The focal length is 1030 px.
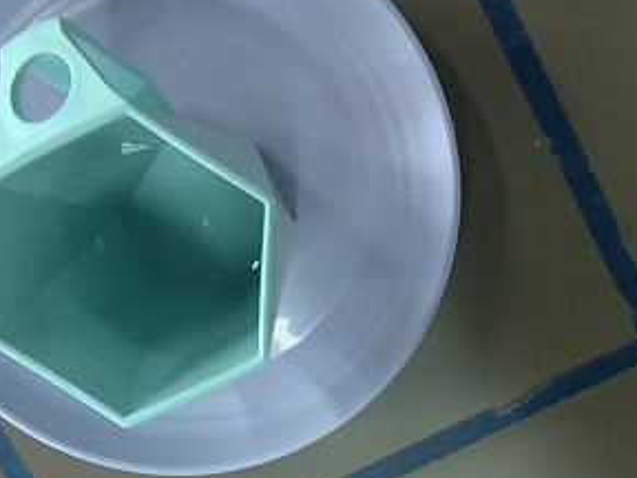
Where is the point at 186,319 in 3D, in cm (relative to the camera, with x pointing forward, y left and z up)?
(35.2, 4.5, -2.8)

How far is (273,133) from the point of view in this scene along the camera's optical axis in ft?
1.21

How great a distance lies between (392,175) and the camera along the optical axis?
14.25 inches

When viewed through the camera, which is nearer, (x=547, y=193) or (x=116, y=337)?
(x=116, y=337)

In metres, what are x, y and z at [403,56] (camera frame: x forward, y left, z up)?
(0.348, -0.028, 0.060)

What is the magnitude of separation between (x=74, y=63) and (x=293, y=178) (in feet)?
0.36

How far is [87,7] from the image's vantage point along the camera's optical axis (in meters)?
0.37

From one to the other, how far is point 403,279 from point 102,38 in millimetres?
135

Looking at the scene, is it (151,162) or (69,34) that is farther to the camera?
(151,162)

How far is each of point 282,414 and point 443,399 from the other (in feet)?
0.20

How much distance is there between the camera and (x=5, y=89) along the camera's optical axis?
0.28m

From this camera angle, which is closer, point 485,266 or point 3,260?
point 3,260

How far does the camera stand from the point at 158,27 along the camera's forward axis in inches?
14.47

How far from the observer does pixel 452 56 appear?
362mm

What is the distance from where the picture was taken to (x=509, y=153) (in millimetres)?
366

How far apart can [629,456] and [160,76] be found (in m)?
0.22

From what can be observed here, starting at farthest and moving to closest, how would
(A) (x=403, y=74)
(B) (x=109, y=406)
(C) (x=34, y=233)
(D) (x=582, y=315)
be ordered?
(D) (x=582, y=315) > (A) (x=403, y=74) > (C) (x=34, y=233) > (B) (x=109, y=406)

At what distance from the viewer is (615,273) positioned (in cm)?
36.9

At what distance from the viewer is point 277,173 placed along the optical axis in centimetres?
37.1

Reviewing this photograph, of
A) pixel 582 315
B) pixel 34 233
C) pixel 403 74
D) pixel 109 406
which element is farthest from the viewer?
pixel 582 315

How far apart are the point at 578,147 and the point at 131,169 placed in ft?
0.51

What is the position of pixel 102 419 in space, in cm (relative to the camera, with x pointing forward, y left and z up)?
(38.0, 8.0, -6.7)

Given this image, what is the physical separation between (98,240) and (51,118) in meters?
0.08
